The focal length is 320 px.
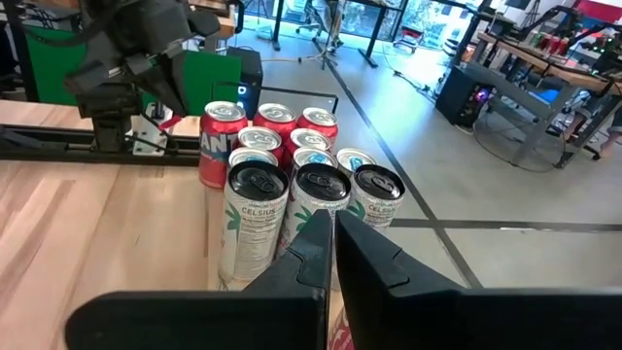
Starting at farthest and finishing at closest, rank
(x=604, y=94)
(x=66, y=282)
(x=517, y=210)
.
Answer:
(x=604, y=94) → (x=517, y=210) → (x=66, y=282)

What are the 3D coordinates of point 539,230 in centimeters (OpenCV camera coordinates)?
(155.4, 39.9, 210.5)

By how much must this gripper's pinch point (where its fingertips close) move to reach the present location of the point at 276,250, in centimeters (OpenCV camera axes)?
(-4.4, 6.2, 21.6)

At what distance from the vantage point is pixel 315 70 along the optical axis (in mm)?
3740

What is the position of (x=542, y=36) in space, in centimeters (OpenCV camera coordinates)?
(208.6, -120.3, 278.6)

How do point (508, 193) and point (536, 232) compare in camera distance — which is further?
point (508, 193)

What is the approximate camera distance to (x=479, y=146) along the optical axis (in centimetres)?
299.9

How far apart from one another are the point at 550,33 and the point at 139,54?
11.814 ft

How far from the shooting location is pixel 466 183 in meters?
2.400

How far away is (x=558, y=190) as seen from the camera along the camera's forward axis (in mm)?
2631

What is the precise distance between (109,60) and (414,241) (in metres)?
1.716

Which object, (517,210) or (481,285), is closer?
(481,285)

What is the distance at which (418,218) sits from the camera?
1.939 metres

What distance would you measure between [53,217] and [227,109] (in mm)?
283

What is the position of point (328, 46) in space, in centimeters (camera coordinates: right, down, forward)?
(25.2, -165.9, 418.0)

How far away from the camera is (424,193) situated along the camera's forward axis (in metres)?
2.168

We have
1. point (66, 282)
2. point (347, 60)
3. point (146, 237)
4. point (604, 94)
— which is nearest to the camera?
point (66, 282)

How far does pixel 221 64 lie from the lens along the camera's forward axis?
57.51 inches

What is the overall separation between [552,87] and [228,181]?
352.3 centimetres

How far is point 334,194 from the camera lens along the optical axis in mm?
290

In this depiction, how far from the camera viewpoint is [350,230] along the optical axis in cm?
8.7

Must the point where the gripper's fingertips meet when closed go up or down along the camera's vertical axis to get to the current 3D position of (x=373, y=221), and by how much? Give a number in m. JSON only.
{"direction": "down", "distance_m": 0.030}

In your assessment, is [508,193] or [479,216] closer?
[479,216]

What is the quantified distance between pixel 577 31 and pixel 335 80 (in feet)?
7.377

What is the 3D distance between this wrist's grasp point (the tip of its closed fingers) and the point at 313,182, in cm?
18.6

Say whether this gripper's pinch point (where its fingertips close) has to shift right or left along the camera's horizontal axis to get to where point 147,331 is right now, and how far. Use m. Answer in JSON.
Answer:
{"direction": "left", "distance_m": 0.028}

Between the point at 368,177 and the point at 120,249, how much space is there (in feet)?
1.119
